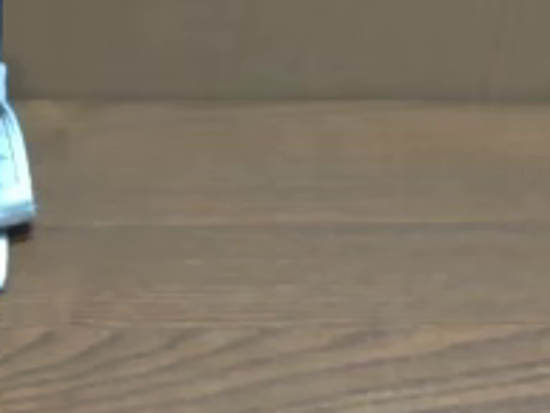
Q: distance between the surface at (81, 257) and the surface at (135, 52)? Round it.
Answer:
8 inches
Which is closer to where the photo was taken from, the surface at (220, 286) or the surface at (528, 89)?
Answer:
The surface at (220, 286)
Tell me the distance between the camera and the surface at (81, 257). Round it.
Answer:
18 inches
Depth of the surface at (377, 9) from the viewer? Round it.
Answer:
24 inches
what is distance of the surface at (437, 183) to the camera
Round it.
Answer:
21 inches
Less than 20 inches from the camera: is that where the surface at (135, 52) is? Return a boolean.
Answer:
False
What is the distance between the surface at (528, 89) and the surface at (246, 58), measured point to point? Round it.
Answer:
8 inches
